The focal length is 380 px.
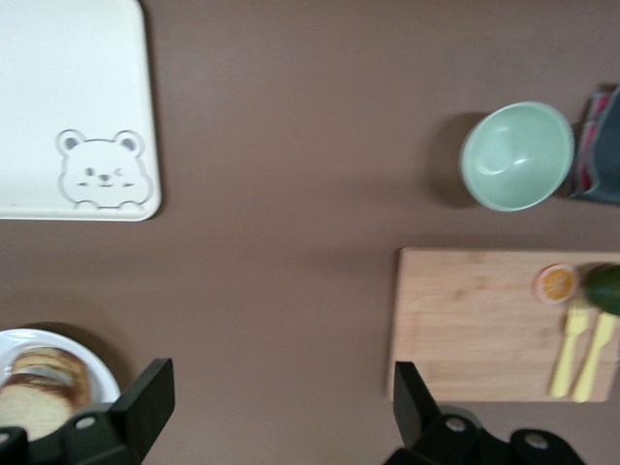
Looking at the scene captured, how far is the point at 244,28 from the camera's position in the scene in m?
0.43

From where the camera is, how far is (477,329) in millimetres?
526

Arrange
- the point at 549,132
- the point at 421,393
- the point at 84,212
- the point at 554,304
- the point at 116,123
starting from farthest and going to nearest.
the point at 554,304, the point at 84,212, the point at 116,123, the point at 549,132, the point at 421,393

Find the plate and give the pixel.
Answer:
[95, 361]

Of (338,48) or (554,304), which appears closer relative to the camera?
(338,48)

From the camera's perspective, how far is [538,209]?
1.620 feet

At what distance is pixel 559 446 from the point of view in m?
0.09

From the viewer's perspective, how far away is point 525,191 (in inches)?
17.64

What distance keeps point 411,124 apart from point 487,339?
0.32m

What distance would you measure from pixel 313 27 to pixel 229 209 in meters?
0.24

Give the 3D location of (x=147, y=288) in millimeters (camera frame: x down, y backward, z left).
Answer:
(75, -520, 229)

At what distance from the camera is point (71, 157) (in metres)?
0.47

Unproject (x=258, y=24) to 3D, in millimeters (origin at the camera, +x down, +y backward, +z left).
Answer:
(-243, -432, 63)

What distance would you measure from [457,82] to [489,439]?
1.440 feet

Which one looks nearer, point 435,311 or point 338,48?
point 338,48

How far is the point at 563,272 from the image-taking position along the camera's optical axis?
1.636 feet

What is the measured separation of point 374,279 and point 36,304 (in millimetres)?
477

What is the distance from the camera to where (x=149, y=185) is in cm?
47.5
